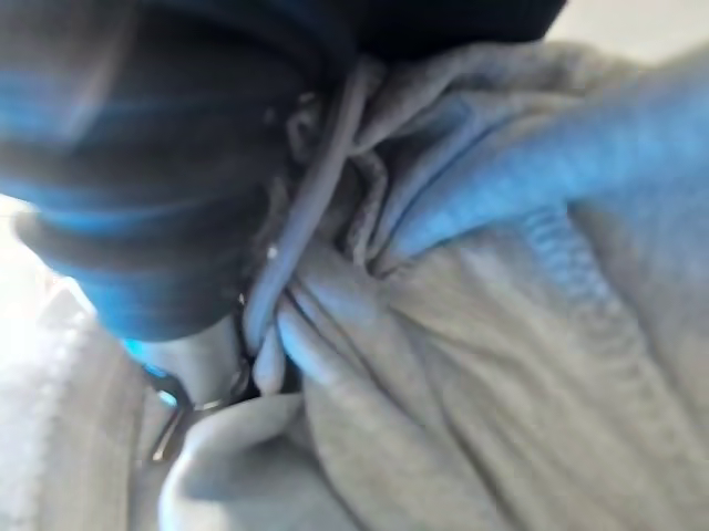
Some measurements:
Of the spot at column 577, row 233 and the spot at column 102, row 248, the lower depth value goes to the spot at column 102, row 248.
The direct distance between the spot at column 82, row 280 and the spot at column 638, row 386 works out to 12.5 cm.
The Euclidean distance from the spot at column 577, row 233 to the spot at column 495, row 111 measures 3.6 cm.
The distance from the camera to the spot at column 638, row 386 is 8.5 cm.
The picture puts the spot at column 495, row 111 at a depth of 8.1 cm.
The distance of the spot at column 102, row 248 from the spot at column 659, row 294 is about 12.3 cm.
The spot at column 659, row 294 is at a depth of 8.5 cm.
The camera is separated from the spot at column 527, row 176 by 7.6 cm.
